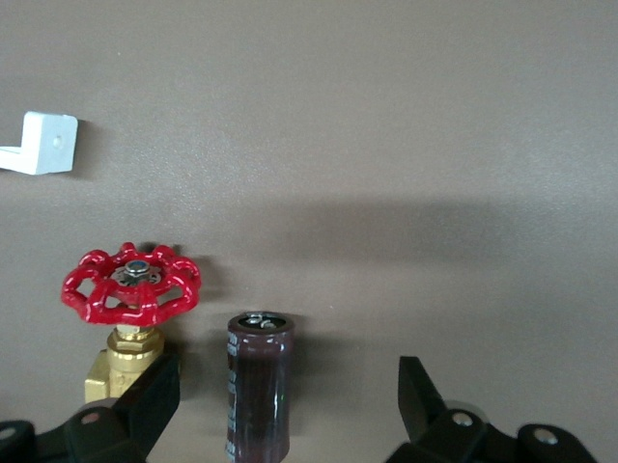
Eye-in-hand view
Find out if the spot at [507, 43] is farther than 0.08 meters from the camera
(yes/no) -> Yes.
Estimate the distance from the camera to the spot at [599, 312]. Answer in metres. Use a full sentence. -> Relative to the camera, the spot at [599, 312] sits at a depth of 0.18 meters.
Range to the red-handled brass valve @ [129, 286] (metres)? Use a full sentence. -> The red-handled brass valve @ [129, 286] lies at roughly 0.14 meters from the camera.
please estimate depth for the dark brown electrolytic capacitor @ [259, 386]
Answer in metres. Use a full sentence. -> From where the picture was taken, the dark brown electrolytic capacitor @ [259, 386] is about 0.16 meters away.
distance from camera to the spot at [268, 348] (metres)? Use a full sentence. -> The range from the camera to the spot at [268, 348] is 0.16 meters.
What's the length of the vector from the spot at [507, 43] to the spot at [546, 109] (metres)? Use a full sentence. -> The spot at [507, 43] and the spot at [546, 109] sit about 0.04 meters from each other.
